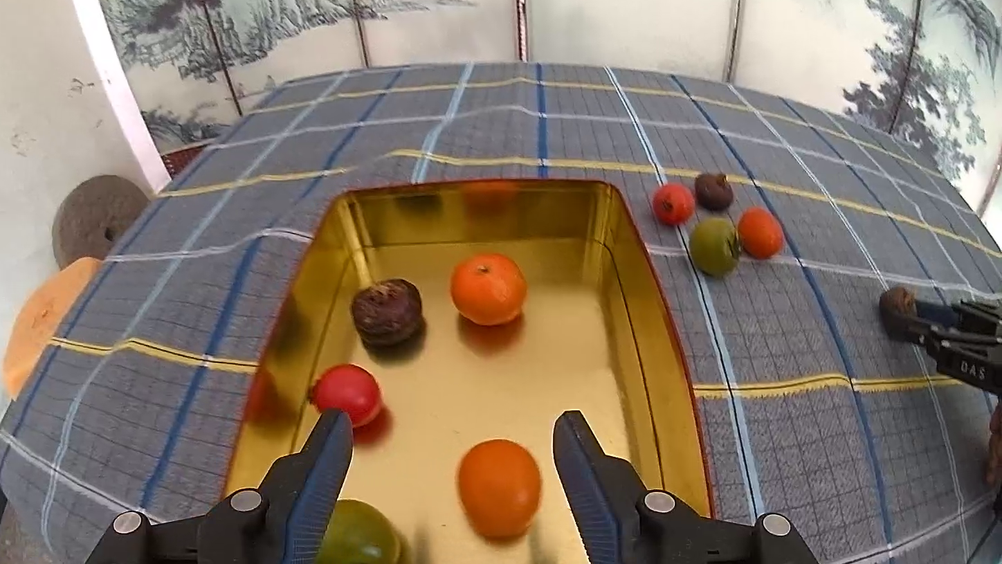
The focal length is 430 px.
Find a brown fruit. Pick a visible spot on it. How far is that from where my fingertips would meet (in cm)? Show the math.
Where the fingertips would meet: pixel (449, 416), depth ≈ 13.1 cm
Brown fruit: pixel (385, 310), depth ≈ 22.3 cm
Ahead = object depth - fingertip depth = 22.3 - 13.1 = 9.2 cm
Right of the fingertips ≈ -3.4 cm
Down from the fingertips ≈ -3.3 cm
Straight-line distance = √(ahead² + right² + down²) = √(9.2² + (-3.4)² + (-3.3)²) = 10.3 cm
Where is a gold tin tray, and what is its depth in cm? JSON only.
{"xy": [592, 344], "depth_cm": 22.3}
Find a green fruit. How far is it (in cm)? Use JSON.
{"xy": [362, 547], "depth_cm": 13.4}
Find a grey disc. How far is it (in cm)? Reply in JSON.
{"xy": [100, 210], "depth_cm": 113.1}
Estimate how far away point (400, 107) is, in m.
0.473
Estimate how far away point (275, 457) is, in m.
0.176
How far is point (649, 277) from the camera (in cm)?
18.9
